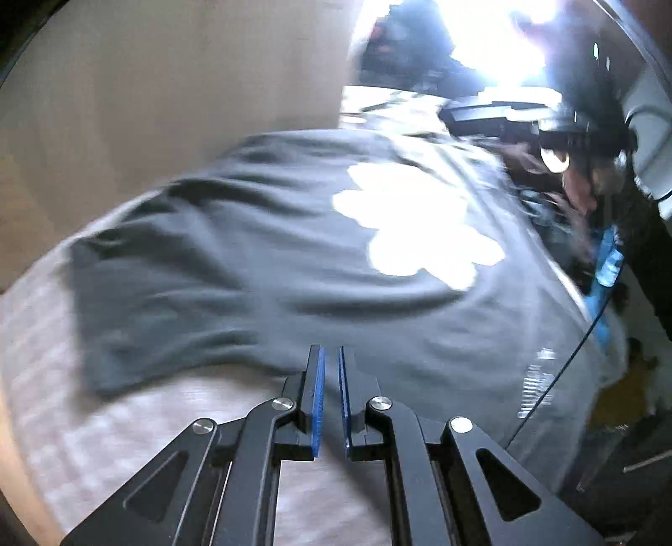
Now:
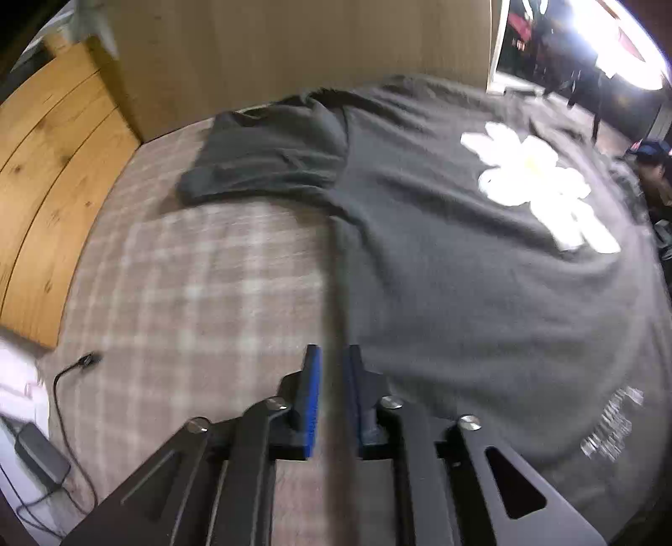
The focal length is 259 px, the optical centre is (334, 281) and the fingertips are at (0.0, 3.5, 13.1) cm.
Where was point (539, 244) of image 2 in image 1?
[443, 300]
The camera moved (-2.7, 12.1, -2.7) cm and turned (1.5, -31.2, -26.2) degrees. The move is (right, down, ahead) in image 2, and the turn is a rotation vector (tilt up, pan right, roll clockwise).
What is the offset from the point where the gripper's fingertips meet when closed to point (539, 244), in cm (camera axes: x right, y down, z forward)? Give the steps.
Same point in image 1: (443, 300)
Lens distortion: too large to triangulate
Depth by eye ≈ 17.3 cm
Right of the camera ≈ 18.1 cm
Down from the camera ≈ -3.3 cm
Offset = (right, down, depth) - fingertips = (18.1, -3.3, 17.3) - (0.0, 3.5, 13.1) = (18.1, -6.8, 4.2) cm
Between the fingers? no
